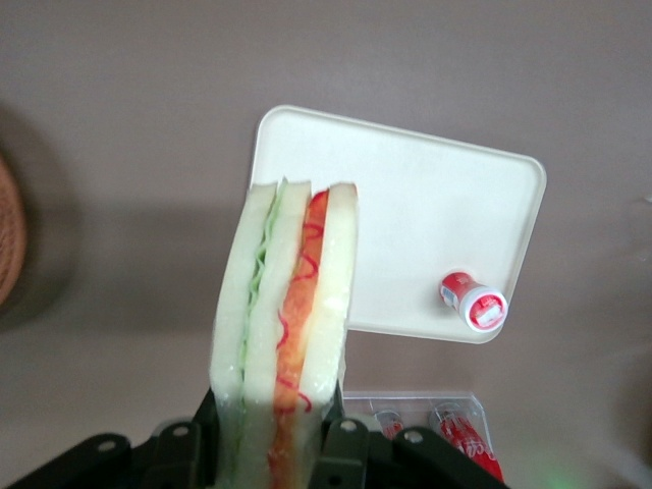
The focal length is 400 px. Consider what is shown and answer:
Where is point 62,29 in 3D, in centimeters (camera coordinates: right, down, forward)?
(-28.2, -23.3, 41.7)

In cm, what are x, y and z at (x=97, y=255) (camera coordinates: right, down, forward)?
(-28.2, 0.7, 47.9)

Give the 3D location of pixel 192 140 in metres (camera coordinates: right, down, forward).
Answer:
(-0.160, -0.128, 0.461)

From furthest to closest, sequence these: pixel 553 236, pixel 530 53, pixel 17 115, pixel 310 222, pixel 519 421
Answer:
pixel 519 421 > pixel 553 236 > pixel 530 53 > pixel 17 115 > pixel 310 222

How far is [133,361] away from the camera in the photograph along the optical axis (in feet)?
1.704

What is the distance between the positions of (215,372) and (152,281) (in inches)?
15.50

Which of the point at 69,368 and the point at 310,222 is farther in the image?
the point at 69,368

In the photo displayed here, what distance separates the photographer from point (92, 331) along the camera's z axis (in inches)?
19.77

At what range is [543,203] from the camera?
0.537 metres

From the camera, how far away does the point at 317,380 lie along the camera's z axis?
5.59 inches

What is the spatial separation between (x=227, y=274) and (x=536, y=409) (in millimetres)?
643

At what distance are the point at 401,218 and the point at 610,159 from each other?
299 mm

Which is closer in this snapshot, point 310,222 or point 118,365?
point 310,222

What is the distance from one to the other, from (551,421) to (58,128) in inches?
31.64

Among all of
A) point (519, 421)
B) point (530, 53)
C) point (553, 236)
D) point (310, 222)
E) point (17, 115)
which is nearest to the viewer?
point (310, 222)

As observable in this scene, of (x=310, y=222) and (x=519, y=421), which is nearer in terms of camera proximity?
(x=310, y=222)

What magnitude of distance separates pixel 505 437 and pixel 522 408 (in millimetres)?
57

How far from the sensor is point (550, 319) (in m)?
0.585

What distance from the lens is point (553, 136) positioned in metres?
0.515

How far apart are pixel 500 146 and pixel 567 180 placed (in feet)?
0.368

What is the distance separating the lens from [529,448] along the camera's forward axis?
0.642 meters

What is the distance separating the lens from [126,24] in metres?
0.423

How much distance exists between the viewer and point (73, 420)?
0.529 meters
